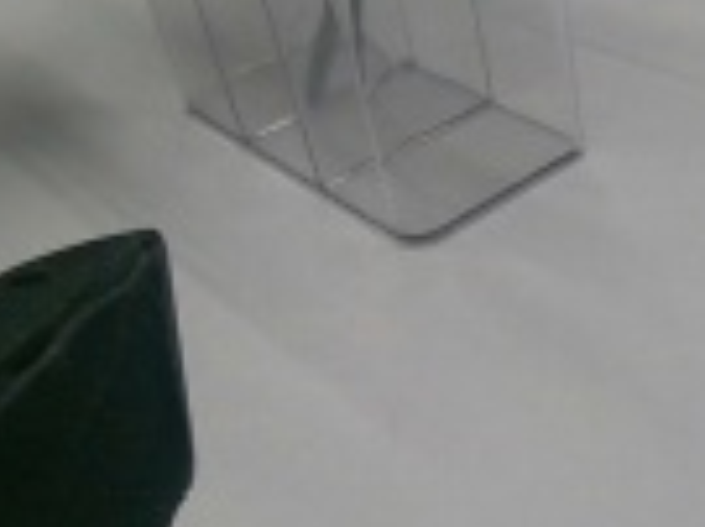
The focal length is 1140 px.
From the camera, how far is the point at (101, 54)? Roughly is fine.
roughly 42 cm
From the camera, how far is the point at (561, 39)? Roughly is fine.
roughly 28 cm
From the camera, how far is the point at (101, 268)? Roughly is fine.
roughly 8 cm
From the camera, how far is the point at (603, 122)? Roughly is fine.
roughly 31 cm
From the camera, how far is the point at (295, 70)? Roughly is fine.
roughly 28 cm
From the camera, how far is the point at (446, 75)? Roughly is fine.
roughly 26 cm
